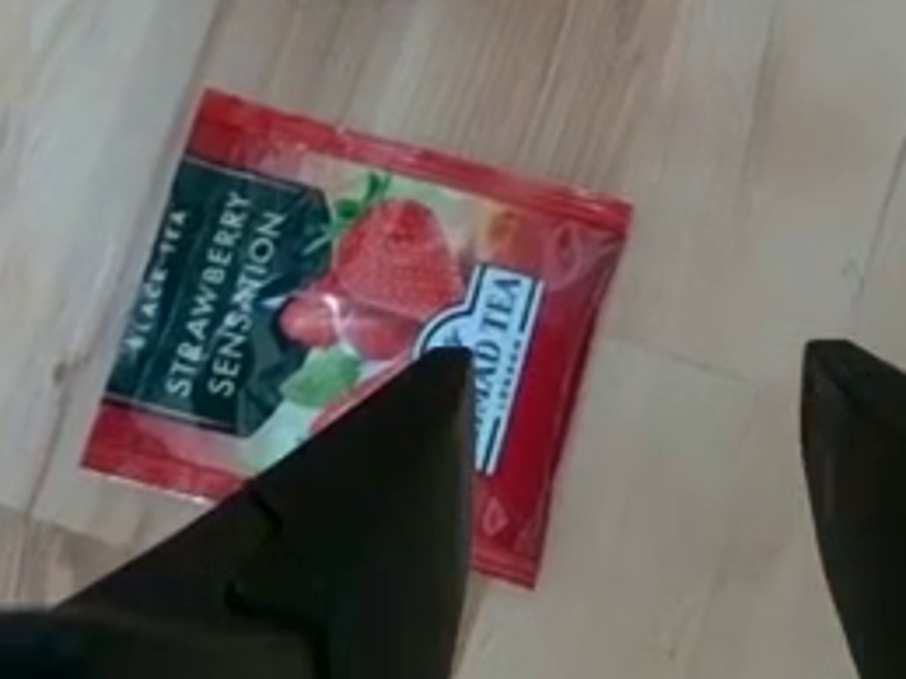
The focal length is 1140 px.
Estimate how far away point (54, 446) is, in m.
0.19
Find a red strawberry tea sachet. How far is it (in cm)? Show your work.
Pixel: (351, 250)
Endpoints: (146, 279), (575, 393)
Size in the image = √((575 − 146)² + (393 − 279)²) = 444 px
Real size ≈ 7.4 cm
Depth = focal length × real size / size in the image = 1140 × 7.4 / 444 = 19.0 cm
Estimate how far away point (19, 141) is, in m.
0.20
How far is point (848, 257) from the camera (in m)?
0.19
